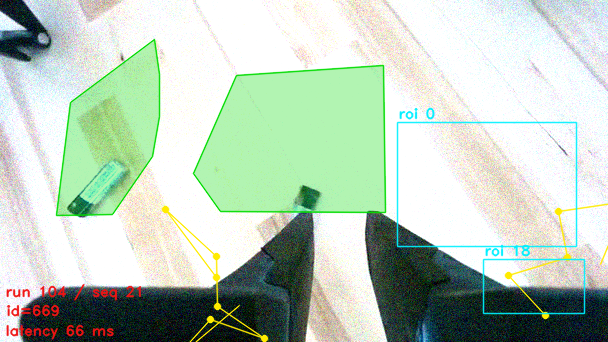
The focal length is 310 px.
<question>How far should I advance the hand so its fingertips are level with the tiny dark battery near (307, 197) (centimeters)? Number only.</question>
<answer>9.7</answer>
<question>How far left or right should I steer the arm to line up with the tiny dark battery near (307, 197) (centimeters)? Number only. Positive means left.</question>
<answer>1.1</answer>
